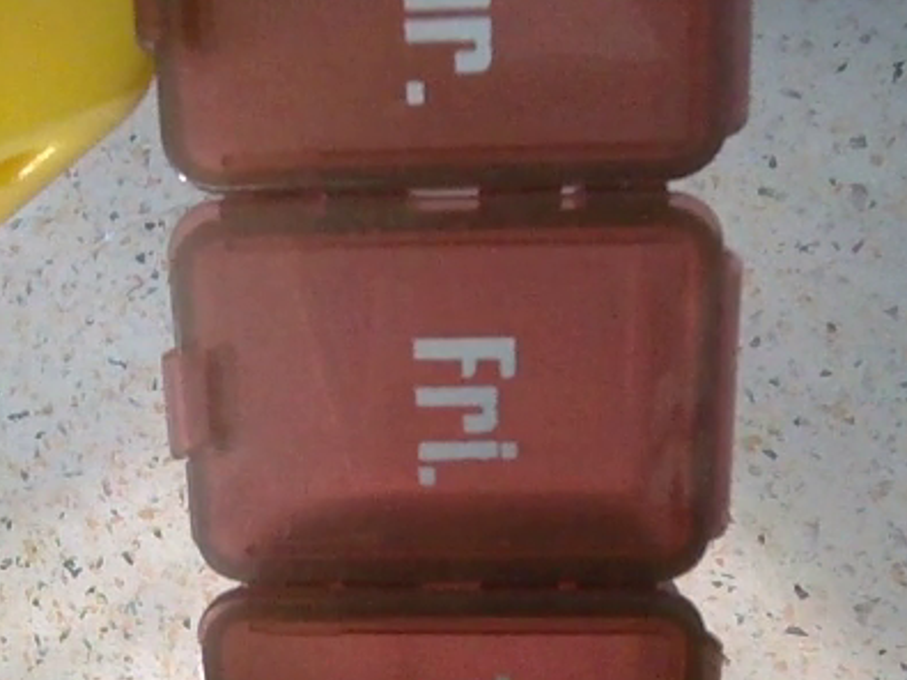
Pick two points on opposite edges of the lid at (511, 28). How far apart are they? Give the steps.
Actual size ~ 4.0 cm
Edge pixels: (141, 28), (749, 28)
Size in pixels = 749 - 141 = 608 px
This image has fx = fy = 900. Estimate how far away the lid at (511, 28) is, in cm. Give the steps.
Distance from the camera = focal length * actual size / size in pixels = 900 * 4.0 / 608 = 5.9 cm
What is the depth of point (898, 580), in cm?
16.5
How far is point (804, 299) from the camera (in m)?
0.171
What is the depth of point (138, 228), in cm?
22.4
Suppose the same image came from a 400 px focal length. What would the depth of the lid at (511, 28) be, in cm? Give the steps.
Distance from the camera = focal length * actual size / size in pixels = 400 * 4.0 / 608 = 2.6 cm
